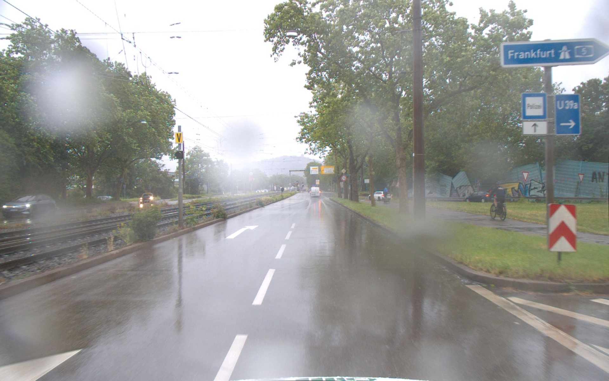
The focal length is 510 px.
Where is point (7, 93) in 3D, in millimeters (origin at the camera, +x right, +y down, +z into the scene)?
(-28404, -8403, 48134)

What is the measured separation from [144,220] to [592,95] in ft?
200

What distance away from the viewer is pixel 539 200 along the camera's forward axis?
7896mm

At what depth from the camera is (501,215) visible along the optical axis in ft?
28.8

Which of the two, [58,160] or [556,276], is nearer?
[556,276]

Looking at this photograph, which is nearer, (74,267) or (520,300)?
(520,300)

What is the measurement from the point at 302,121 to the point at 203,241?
4600 centimetres

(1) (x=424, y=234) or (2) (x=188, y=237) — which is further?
(2) (x=188, y=237)

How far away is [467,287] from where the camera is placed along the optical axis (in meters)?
8.57

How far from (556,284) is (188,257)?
13.4 m

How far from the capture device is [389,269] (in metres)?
9.46

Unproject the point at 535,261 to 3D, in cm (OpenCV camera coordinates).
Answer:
(377, 117, 854)

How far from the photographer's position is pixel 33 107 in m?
50.7

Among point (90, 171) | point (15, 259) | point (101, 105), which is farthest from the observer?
point (90, 171)

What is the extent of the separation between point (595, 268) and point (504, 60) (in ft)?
18.0

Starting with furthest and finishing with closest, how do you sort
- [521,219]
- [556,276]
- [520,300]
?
[521,219], [556,276], [520,300]

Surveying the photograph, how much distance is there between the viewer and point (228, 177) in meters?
18.8

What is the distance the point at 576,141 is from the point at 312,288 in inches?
2234

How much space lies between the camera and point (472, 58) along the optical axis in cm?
1212

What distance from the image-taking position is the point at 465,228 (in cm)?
1702

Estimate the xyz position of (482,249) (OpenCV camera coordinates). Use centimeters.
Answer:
(357, 122, 1054)

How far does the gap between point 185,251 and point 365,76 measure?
525 inches

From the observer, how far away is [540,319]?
7661 mm
